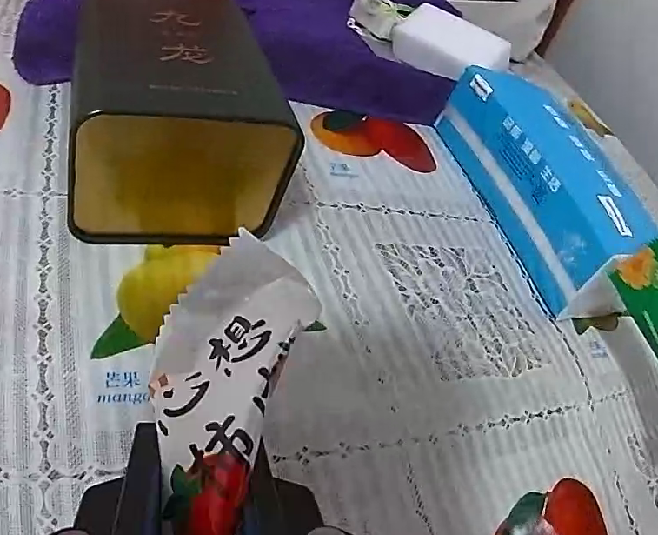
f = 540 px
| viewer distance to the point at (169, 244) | 205 mm. |
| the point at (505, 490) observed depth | 193 mm. |
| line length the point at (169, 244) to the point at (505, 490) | 168 mm. |
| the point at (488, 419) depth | 211 mm. |
